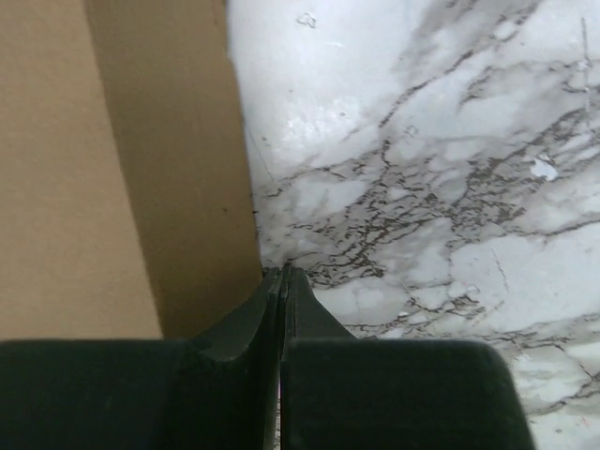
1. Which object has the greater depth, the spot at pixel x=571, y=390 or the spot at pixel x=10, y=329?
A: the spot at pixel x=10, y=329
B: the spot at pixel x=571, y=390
B
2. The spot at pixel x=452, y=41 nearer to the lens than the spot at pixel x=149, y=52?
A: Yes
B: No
B
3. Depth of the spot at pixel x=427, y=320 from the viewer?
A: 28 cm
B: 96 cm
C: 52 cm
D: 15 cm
D
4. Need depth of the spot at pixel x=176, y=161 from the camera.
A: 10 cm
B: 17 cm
A
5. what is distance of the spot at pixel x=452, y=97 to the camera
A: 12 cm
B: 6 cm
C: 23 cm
A
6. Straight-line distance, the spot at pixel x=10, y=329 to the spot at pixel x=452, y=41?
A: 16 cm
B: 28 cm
A
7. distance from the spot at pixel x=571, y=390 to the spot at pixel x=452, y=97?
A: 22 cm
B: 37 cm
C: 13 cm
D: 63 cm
C
